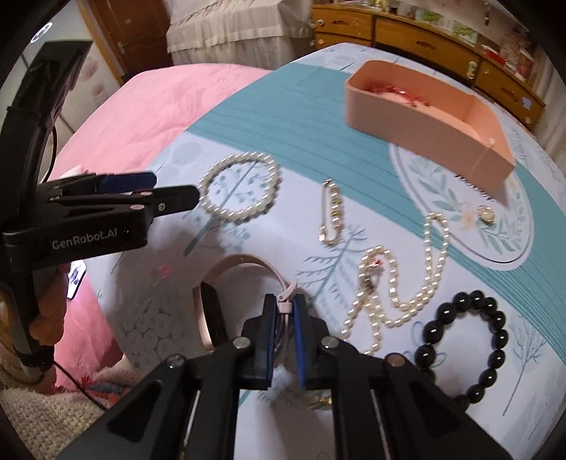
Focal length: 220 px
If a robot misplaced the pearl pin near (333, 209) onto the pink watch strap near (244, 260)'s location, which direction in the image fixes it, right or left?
Right.
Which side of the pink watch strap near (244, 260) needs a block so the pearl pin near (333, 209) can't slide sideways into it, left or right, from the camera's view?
Right.
